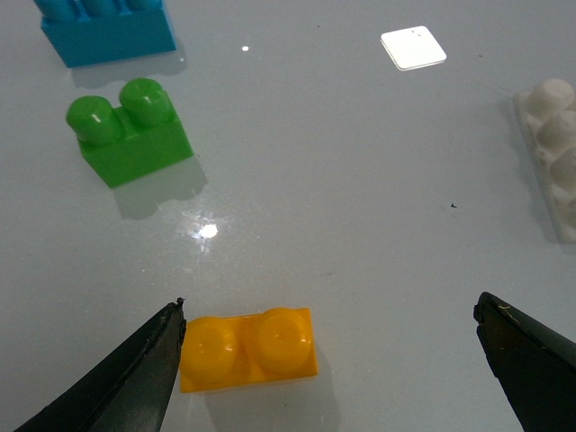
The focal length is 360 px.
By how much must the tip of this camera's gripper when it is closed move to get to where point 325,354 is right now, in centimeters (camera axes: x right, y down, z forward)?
(1.2, 5.5, 10.3)

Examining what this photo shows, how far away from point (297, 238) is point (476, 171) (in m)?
0.142

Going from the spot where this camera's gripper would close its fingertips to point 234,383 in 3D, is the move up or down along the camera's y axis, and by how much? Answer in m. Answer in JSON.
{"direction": "down", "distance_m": 0.051}

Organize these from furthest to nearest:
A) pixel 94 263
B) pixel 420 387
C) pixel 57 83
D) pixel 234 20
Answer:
pixel 234 20 → pixel 57 83 → pixel 94 263 → pixel 420 387

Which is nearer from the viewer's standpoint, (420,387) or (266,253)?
(420,387)

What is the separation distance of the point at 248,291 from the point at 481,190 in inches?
7.00

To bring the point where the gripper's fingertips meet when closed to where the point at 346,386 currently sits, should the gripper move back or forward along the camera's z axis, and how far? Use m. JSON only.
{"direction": "forward", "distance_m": 0.096}

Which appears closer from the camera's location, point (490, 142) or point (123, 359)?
point (123, 359)

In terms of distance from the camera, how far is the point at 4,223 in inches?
9.64

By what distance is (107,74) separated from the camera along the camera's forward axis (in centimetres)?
30.8

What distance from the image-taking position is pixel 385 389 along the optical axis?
0.197 meters

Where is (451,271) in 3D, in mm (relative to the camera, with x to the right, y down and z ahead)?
(104, 32, 228)

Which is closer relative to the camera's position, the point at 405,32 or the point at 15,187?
the point at 15,187

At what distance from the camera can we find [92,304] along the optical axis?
0.220 metres

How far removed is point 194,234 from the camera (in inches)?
9.47

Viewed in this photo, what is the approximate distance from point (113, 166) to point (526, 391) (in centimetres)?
24.2

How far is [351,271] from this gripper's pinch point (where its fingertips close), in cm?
13.0

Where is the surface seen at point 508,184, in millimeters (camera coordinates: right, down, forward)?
(159, -26, 257)

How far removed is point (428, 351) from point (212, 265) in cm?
14.0

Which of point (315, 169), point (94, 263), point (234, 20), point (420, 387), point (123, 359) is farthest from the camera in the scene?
point (234, 20)

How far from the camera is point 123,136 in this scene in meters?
0.224

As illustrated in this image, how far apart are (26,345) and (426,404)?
0.231 metres

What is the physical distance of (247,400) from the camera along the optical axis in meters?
0.194

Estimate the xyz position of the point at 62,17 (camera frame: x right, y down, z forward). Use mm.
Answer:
(-172, -155, 271)

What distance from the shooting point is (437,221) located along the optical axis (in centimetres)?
24.4

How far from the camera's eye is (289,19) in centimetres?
34.4

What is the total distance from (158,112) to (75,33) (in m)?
0.132
